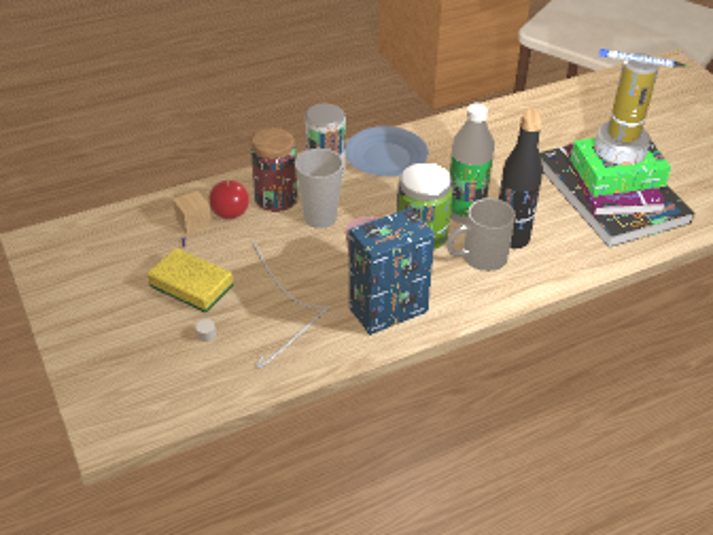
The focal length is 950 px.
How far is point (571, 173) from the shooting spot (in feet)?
5.292

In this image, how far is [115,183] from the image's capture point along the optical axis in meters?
2.652

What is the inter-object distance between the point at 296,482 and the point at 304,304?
666 millimetres

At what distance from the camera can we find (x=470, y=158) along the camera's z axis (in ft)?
4.790

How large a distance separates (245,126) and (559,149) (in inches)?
54.89

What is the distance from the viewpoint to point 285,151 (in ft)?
4.881

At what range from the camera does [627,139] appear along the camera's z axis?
1507 millimetres

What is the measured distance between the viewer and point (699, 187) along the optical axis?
5.336ft

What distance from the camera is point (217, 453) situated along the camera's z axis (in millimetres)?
1999

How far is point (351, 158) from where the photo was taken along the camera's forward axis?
1.648 m

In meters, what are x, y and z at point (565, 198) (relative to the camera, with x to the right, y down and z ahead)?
(0.352, -0.116, 1.601)

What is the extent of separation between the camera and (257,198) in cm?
155.6

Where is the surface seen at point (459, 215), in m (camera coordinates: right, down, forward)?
(0.167, -0.084, 1.541)

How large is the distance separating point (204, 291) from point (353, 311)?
21.8cm

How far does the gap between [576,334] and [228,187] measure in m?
1.078

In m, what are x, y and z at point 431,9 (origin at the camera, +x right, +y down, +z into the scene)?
(0.216, -0.737, 2.747)

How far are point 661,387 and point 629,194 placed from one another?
756 millimetres
